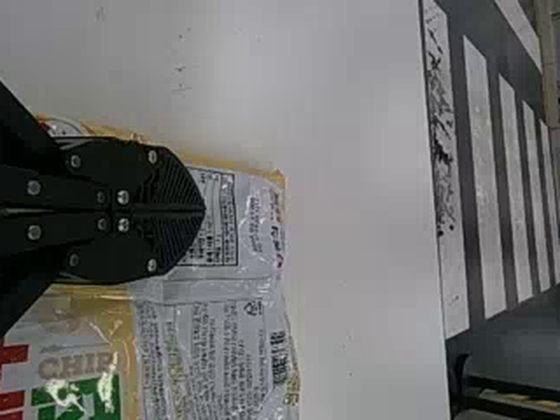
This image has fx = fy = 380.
The estimated depth of the spot at (350, 371) from the camera is 36 centimetres.
Measured from the camera, the bench at (361, 175) is 40 centimetres away.
Between the spot at (553, 135) and the spot at (492, 385), the more distant from the lens is the spot at (553, 135).
The spot at (466, 286) is at a depth of 249 centimetres.
